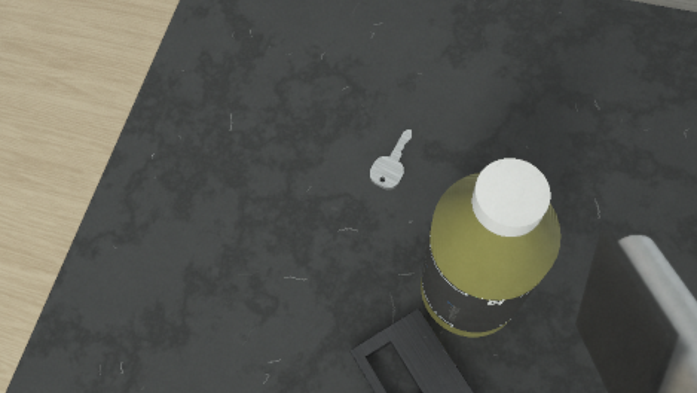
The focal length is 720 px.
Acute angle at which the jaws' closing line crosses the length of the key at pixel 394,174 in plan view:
61°
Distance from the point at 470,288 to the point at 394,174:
6 in
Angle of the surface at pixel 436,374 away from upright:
90°
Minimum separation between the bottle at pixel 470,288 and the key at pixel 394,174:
2 in
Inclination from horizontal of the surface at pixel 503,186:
0°
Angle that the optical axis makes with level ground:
69°
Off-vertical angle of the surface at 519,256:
27°
